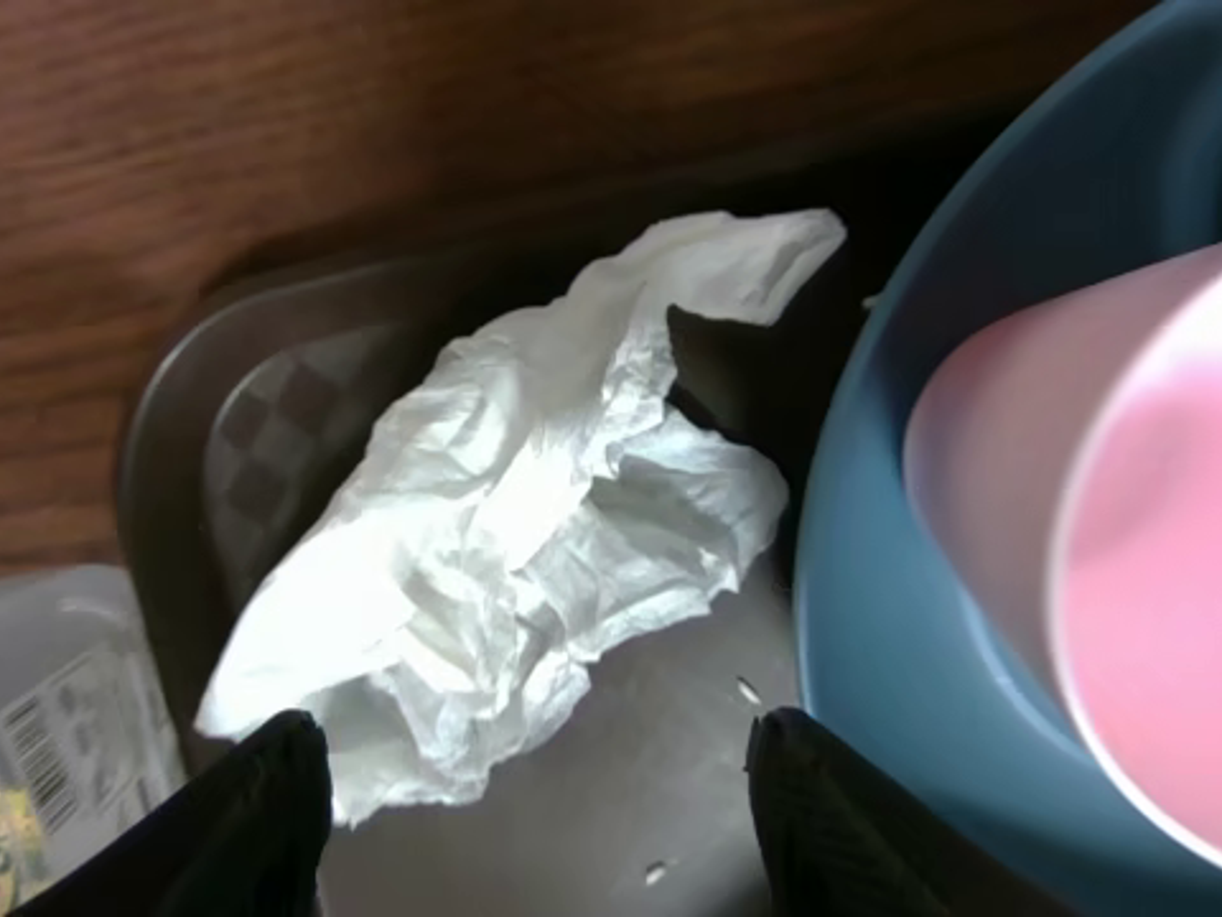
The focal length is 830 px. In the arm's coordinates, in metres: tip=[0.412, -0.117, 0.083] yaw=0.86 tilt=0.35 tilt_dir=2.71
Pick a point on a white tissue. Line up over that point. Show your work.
White tissue: at (543, 523)
Going straight down, the gripper lands at: (558, 593)
Error right in the picture ≈ -0.003 m
Error up in the picture ≈ 0.013 m
Picture right, in the arm's axes = (cos(yaw), sin(yaw)) = (cos(0.86), sin(0.86)) = (0.652, 0.758)
Picture up, in the arm's axes = (-sin(yaw), cos(yaw)) = (-0.758, 0.652)
Move = error right × picture right + error up × picture up = -0.003 × (0.652, 0.758) + 0.013 × (-0.758, 0.652) = (-0.012, 0.006) m
New position = tip + move = (0.412, -0.117) + (-0.012, 0.006) = (0.400, -0.111) m
Length of the move = √((-0.012)² + 0.006²) = 0.013 m
Already lined up (within 0.02 m)? 0.013 < 0.02, so yes
